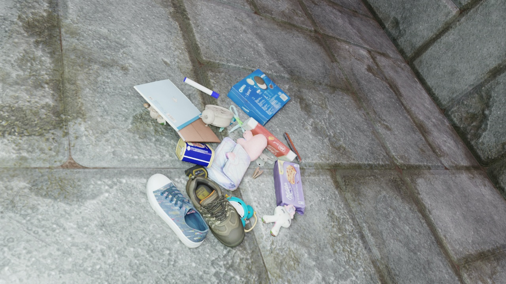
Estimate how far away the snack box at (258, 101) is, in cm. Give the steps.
Edge pixels: (240, 80), (276, 112)
True span ≈ 20.1 cm
Span in the image = sqrt((276 - 240)^2 + (112 - 80)^2) = 48 px
Focal length ≈ 360 px
Distance from the camera = focal length * true span / span in the image = 360 * 20.1 / 48 = 150.8 cm
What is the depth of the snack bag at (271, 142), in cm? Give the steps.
Edge pixels: (245, 120), (292, 160)
True span ≈ 23.1 cm
Span in the image = sqrt((292 - 245)^2 + (160 - 120)^2) = 62 px
Distance from the camera = focal length * true span / span in the image = 360 * 23.1 / 62 = 134.1 cm
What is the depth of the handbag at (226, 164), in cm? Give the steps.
Edge pixels: (239, 144), (219, 184)
True span ≈ 14.9 cm
Span in the image = sqrt((239 - 219)^2 + (184 - 144)^2) = 45 px
Distance from the camera = focal length * true span / span in the image = 360 * 14.9 / 45 = 119.2 cm
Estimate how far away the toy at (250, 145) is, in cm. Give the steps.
Edge pixels: (243, 133), (262, 152)
True span ≈ 9.4 cm
Span in the image = sqrt((262 - 243)^2 + (152 - 133)^2) = 27 px
Distance from the camera = focal length * true span / span in the image = 360 * 9.4 / 27 = 125.3 cm
